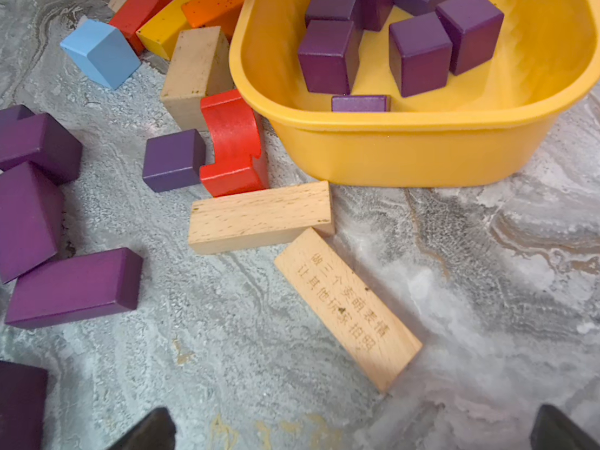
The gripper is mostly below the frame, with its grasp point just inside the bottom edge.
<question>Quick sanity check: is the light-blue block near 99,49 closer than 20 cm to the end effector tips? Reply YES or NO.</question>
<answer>NO.</answer>
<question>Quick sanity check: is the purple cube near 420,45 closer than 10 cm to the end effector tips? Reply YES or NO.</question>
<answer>NO.</answer>
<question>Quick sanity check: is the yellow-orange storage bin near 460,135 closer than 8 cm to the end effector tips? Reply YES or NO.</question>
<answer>NO.</answer>
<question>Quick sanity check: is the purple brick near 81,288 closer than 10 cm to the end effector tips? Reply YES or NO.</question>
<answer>NO.</answer>
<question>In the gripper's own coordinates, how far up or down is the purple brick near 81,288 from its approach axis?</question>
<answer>2.2 cm down.</answer>
